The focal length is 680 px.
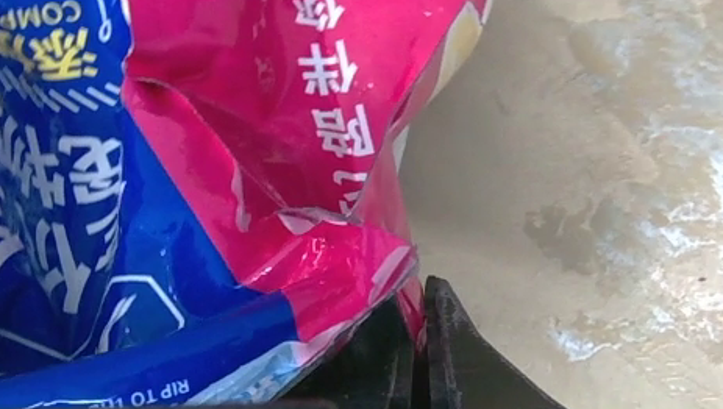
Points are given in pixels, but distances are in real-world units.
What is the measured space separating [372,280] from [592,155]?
18.9 centimetres

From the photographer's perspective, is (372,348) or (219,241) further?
(219,241)

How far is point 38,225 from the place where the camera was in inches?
5.79

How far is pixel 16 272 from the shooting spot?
0.434ft

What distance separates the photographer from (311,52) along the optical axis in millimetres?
180

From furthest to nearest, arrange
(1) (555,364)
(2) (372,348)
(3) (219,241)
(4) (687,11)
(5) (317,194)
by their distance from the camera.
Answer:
(1) (555,364)
(4) (687,11)
(5) (317,194)
(3) (219,241)
(2) (372,348)

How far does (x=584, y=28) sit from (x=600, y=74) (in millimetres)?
20

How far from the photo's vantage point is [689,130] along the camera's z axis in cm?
25.9

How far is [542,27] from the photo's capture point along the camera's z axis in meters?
0.279

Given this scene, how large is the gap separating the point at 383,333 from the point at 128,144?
0.269ft

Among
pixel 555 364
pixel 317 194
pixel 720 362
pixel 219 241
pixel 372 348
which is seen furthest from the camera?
pixel 555 364

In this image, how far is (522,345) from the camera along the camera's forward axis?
32.2 cm

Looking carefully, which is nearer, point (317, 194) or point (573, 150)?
point (317, 194)

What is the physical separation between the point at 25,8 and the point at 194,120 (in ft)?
0.189

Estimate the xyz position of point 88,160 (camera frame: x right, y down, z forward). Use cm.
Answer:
(-6.1, -1.0, 16.0)

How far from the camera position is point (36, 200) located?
0.150 meters

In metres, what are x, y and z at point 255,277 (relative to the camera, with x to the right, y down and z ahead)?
(-0.019, 0.014, 0.129)

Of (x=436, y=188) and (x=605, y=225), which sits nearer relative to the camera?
(x=605, y=225)

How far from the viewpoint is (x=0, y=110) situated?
152 mm

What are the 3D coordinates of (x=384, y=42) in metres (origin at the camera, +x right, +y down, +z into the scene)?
(0.007, -0.043, 0.181)

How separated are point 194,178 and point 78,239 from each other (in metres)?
0.030

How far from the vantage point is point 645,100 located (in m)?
0.265

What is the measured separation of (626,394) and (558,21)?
0.170 meters
